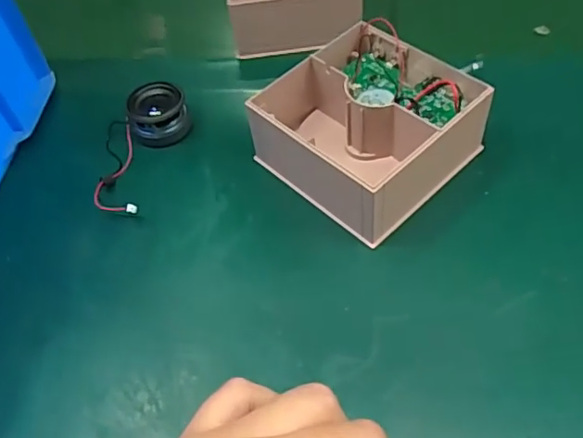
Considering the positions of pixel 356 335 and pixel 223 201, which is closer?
pixel 356 335

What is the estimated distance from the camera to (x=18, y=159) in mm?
370

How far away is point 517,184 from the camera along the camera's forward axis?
1.089 ft

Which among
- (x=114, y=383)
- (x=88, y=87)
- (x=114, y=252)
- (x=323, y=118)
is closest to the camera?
(x=114, y=383)

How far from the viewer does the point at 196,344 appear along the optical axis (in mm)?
292

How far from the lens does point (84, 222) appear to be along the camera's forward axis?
1.115 feet

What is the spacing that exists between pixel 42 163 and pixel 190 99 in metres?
0.108

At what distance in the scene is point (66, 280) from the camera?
1.051 ft

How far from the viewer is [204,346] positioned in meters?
0.291

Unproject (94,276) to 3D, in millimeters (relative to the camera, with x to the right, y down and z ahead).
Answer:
(-112, 33, 320)

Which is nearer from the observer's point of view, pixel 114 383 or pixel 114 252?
pixel 114 383

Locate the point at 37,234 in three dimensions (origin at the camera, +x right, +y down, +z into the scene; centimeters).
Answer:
(-15.2, 0.9, 33.7)

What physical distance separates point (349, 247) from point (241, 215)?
6.9cm

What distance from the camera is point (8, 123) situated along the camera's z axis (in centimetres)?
36.6

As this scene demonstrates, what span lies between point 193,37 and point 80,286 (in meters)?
0.243

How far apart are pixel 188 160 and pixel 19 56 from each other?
0.137 meters

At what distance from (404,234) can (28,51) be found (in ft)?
0.930

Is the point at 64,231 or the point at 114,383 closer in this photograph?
the point at 114,383

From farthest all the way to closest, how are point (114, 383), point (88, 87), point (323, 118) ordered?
1. point (88, 87)
2. point (323, 118)
3. point (114, 383)

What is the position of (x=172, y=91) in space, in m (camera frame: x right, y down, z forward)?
(-0.078, -0.084, 0.369)

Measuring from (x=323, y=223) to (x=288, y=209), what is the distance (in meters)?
0.023

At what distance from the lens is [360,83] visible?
34.5 centimetres

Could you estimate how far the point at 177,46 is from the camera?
0.460 metres
